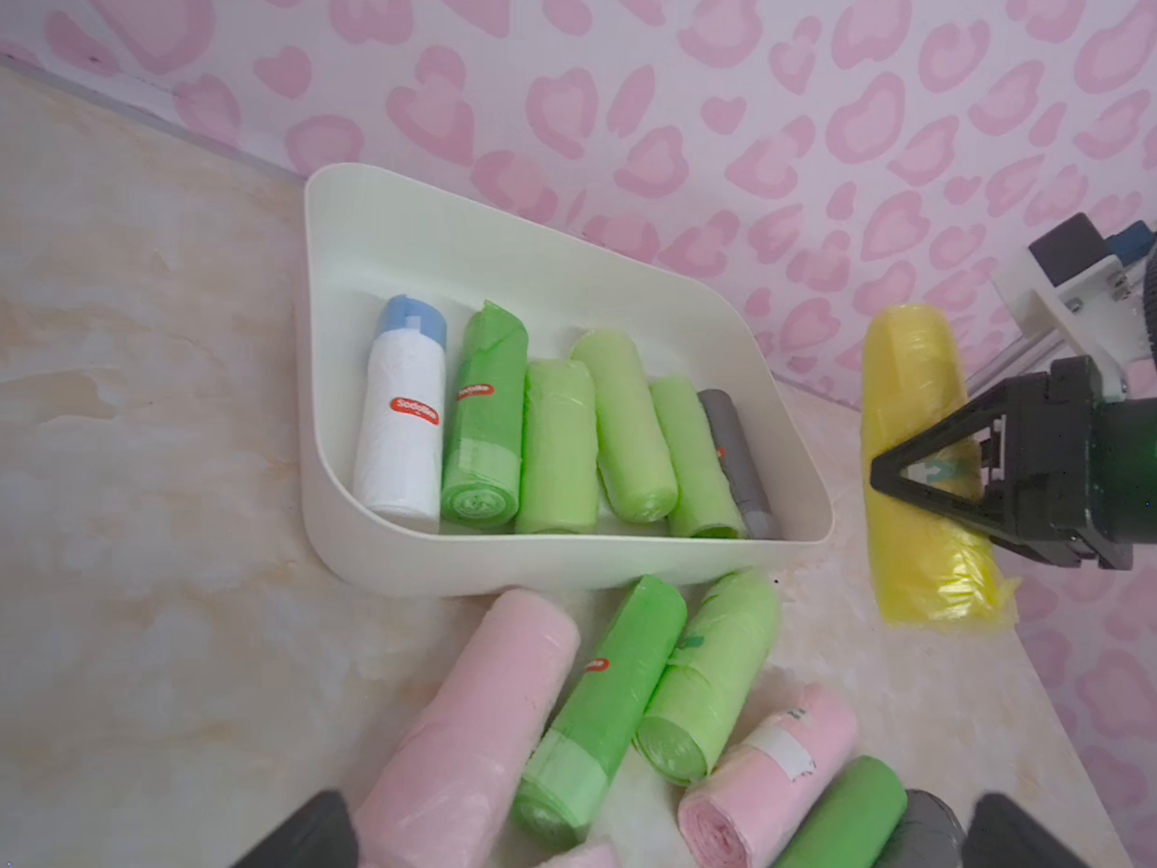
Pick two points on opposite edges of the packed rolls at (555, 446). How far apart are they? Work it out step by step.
True size ≈ 4.6 cm
Endpoints: (523, 444), (597, 450)
Size in the image = √((597 − 523)² + (450 − 444)²) = 74 px
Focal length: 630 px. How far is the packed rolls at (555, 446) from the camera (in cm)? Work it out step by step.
Distance from the camera = focal length × true size ÷ size in the image = 630 × 4.6 ÷ 74 = 39.2 cm
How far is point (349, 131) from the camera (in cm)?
47.4
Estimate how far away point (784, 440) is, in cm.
51.8
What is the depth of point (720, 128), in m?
0.528
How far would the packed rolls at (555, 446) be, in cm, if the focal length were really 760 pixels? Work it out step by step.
Distance from the camera = focal length × true size ÷ size in the image = 760 × 4.6 ÷ 74 = 47.2 cm
